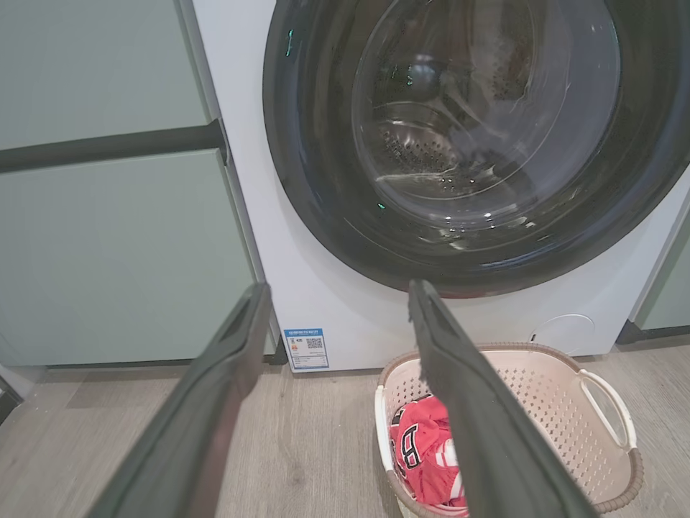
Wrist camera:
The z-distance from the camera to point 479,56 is 38.5 centimetres.
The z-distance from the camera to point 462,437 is 7.0 centimetres.
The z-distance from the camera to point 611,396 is 42.8 centimetres.
